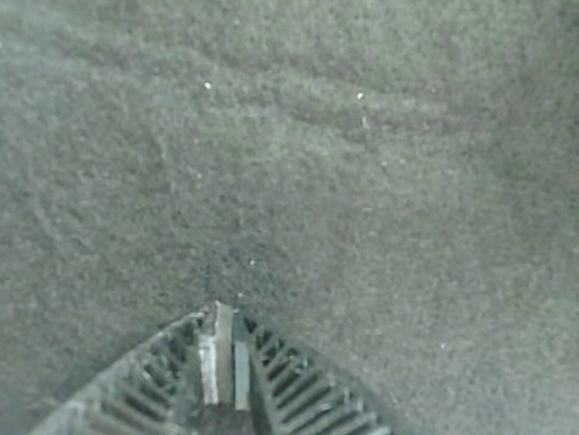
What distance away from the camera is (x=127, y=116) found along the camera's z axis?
0.144 m

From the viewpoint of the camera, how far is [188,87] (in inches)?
5.74

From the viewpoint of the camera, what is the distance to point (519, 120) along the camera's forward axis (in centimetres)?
15.5

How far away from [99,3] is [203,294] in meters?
0.072

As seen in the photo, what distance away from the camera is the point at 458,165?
0.510 feet

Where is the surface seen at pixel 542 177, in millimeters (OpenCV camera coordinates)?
(64, -10, 156)

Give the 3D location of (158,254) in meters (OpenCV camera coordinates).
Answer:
(-0.032, 0.009, 0.148)

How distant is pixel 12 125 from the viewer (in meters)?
0.144

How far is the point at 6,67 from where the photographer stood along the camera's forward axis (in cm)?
14.4

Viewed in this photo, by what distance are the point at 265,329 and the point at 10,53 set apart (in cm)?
8.8

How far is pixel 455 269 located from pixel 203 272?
2.53 inches

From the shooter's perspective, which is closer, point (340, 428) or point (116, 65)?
point (340, 428)

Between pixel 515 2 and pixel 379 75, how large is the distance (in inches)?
1.47

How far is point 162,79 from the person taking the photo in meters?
0.145

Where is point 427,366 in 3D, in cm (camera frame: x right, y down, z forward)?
(3.6, 3.9, 15.9)

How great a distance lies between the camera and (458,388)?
0.525 ft

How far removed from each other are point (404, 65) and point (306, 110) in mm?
27

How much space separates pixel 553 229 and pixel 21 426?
136mm

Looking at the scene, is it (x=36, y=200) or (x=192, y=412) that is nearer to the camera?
(x=192, y=412)

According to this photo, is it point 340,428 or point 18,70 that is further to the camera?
point 18,70

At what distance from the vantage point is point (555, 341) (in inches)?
6.31
